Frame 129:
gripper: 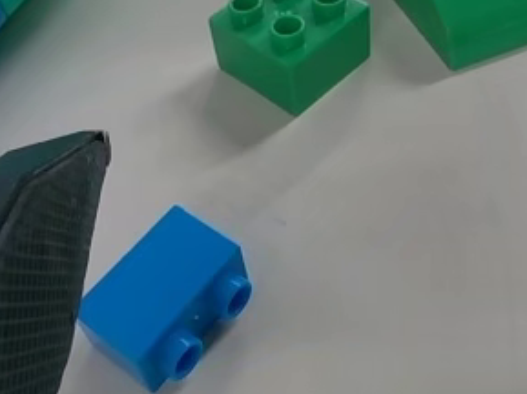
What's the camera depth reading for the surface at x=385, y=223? 16.6 cm
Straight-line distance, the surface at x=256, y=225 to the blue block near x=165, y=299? 3.5 cm
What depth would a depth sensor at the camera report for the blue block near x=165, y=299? 14.6 cm
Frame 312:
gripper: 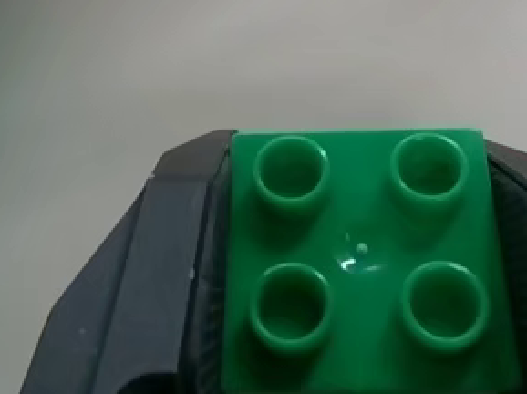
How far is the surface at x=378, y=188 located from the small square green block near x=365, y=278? 1.1 cm
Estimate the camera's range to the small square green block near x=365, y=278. 7.8 cm
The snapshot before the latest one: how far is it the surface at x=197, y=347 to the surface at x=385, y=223 5.1 cm
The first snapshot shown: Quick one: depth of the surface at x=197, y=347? 14.7 cm
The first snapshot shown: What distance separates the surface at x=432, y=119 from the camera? 18.4 cm
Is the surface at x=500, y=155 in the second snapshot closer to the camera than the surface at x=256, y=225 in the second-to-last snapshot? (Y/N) Y
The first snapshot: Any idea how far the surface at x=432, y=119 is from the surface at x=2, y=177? 12.8 cm
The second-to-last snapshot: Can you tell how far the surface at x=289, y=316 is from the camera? 15.6 cm
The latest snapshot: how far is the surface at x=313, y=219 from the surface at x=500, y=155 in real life 2.4 cm
